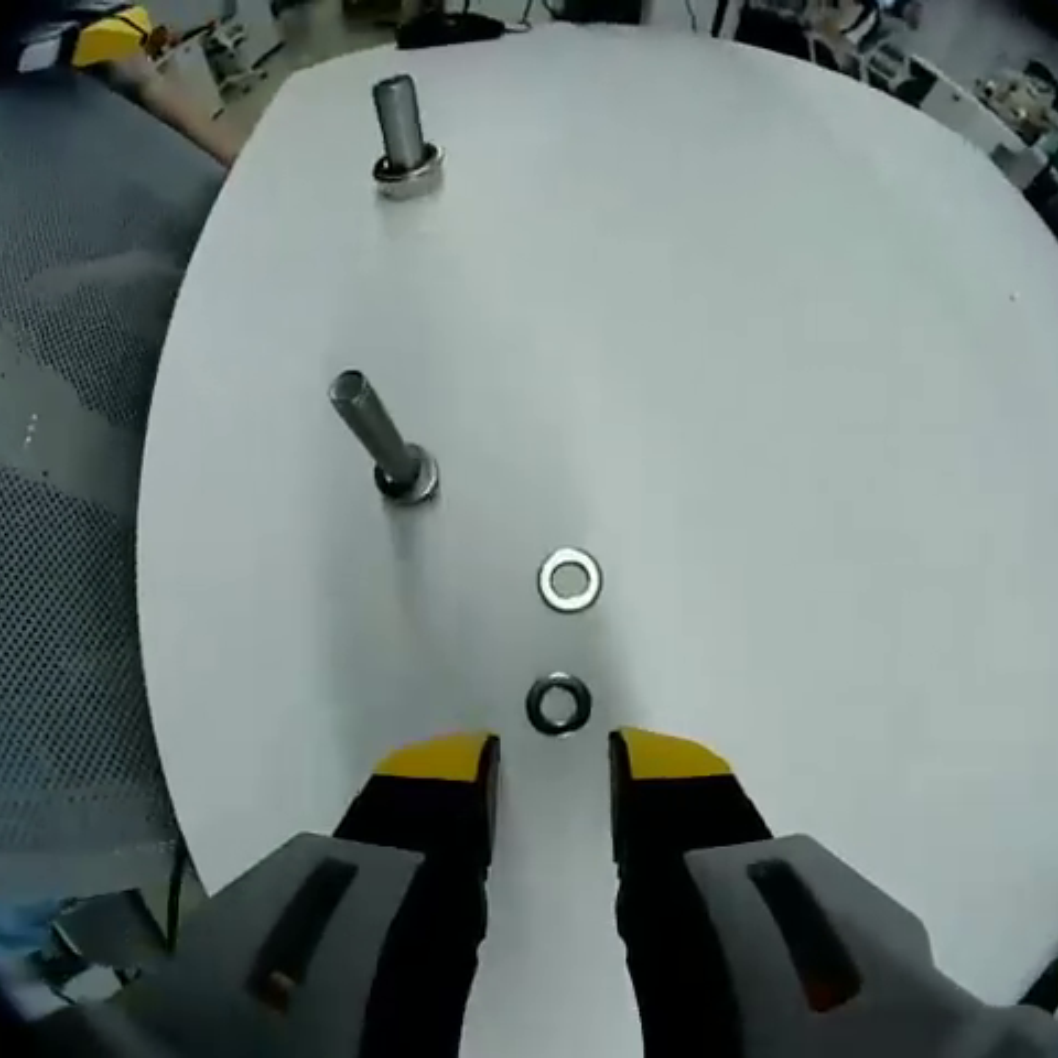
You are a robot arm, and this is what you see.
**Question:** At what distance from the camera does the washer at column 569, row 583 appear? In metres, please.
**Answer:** ~0.145 m.

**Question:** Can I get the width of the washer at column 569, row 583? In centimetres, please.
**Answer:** ~1.9 cm.

